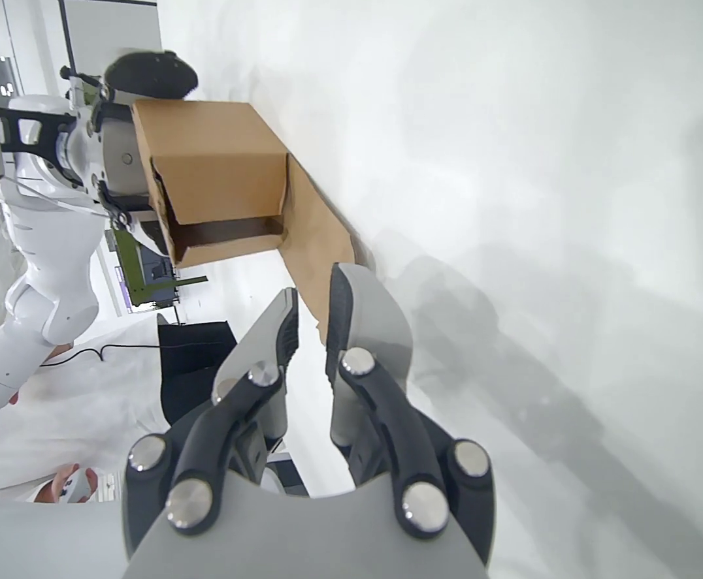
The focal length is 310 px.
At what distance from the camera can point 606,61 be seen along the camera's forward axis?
59 millimetres

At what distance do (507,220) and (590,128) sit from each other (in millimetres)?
27

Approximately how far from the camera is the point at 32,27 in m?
3.306

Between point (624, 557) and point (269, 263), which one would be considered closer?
point (624, 557)

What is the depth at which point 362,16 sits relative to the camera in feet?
0.360

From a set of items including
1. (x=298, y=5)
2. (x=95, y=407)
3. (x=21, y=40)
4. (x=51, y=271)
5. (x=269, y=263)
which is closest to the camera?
(x=298, y=5)

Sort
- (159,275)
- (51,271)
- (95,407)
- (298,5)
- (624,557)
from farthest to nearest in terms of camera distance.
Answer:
(159,275), (95,407), (51,271), (298,5), (624,557)

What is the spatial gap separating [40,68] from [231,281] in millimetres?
6130

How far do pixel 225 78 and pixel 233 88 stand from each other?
2.1 centimetres

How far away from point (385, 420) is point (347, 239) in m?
0.095

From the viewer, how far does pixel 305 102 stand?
0.517ft

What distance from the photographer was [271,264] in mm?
269

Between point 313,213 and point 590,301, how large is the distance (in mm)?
135

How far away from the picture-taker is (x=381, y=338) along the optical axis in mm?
94

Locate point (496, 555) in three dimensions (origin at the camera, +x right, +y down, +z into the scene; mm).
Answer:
(57, 104, 120)

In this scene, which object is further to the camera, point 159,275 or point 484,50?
point 159,275

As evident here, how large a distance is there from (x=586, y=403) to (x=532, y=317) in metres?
0.025

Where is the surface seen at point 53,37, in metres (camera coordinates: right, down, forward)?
(-4.088, -3.475, 3.447)

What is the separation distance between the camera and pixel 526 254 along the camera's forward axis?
0.085 metres

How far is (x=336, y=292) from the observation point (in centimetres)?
10.8

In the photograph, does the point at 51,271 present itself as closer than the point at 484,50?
No

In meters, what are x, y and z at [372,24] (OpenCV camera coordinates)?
(0.008, -0.097, 0.107)

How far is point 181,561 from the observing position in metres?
0.047
